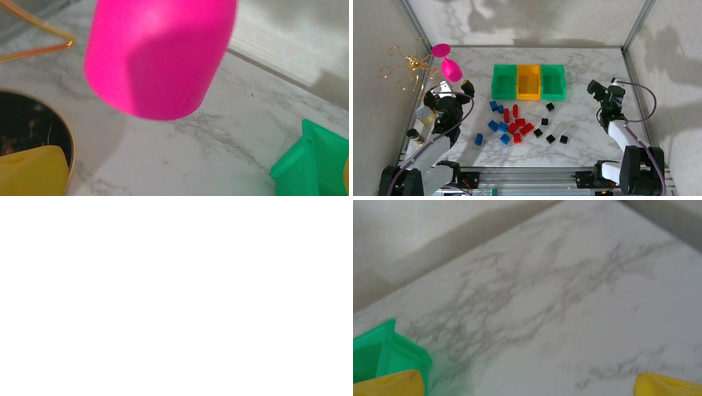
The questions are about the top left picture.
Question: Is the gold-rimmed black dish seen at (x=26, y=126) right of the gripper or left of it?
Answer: left

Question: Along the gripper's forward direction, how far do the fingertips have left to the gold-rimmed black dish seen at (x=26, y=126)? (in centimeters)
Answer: 12.8

